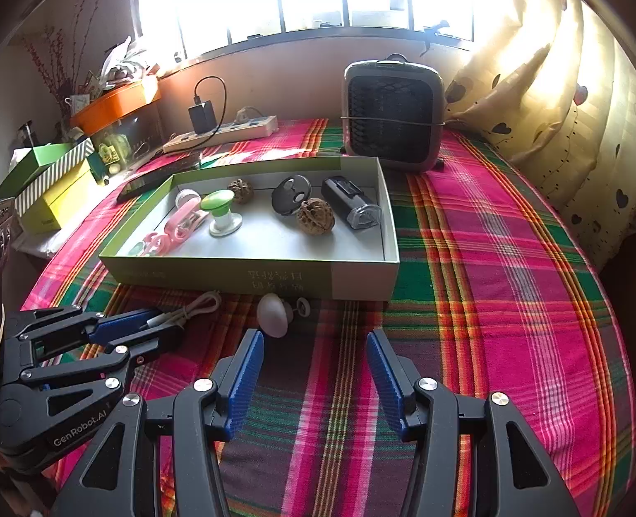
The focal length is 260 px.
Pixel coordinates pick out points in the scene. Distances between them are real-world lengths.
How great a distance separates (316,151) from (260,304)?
0.271 meters

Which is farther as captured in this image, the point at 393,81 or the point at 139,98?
the point at 139,98

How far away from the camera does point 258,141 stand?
41.2cm

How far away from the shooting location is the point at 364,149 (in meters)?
0.274

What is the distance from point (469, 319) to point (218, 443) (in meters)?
0.168

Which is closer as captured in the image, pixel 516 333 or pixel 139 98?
pixel 516 333

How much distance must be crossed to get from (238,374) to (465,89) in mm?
557

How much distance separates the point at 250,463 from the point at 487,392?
0.134 metres

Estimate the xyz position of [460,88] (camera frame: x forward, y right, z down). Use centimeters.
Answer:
(35.5, 27.7, -33.4)

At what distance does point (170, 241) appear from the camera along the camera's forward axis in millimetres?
208

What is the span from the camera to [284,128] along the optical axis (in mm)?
460

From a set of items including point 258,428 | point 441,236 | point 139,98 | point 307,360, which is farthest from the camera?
point 139,98

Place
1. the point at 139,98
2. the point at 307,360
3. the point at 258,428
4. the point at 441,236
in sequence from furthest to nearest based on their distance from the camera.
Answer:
1. the point at 139,98
2. the point at 441,236
3. the point at 307,360
4. the point at 258,428

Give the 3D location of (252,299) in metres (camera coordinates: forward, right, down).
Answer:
(0.168, -0.045, 0.028)

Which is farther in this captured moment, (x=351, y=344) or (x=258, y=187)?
(x=258, y=187)

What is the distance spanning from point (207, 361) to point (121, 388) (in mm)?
64

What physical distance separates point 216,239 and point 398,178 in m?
0.204

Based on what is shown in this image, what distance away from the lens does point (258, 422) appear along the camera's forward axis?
0.110 m

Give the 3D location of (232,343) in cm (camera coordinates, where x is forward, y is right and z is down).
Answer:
(14.5, -5.3, 5.2)

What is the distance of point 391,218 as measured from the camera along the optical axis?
0.526ft

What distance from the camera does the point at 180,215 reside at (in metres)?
0.212

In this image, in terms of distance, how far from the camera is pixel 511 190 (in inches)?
10.16

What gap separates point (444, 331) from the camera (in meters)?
0.139
